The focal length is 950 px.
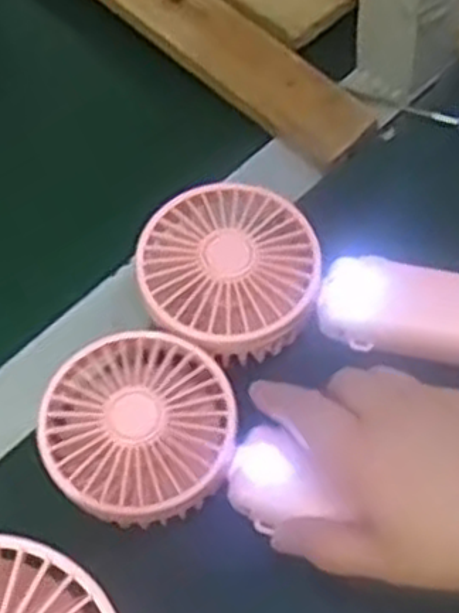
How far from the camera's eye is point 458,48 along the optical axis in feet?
1.830

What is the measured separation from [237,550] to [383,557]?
0.071 metres

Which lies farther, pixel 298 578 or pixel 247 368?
pixel 247 368

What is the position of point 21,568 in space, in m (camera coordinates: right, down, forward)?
(-0.065, 0.081, 0.289)

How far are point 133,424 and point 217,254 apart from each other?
0.093m

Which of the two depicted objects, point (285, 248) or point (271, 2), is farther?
point (271, 2)

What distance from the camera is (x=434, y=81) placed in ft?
1.831

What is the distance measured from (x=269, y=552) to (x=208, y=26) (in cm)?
31.6

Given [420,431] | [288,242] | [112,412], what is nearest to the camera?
[420,431]

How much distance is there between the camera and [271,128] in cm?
55.0

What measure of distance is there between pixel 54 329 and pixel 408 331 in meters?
0.184

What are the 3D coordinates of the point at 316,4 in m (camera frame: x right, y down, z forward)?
(0.052, -0.176, 0.598)

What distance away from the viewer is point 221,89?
1.843 ft

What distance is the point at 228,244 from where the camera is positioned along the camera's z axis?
0.463 metres

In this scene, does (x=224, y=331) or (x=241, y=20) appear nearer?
(x=224, y=331)

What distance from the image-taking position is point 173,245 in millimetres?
466

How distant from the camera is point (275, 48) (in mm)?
563

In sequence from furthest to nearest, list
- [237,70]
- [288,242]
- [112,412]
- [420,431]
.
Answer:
[237,70]
[288,242]
[112,412]
[420,431]

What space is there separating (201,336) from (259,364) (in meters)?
0.043

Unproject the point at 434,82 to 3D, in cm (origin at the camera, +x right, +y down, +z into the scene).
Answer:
(11.6, -12.4, 55.9)

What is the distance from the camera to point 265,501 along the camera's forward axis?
0.409m

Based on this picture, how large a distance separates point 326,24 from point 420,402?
0.922 feet

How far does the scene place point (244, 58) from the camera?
561 mm
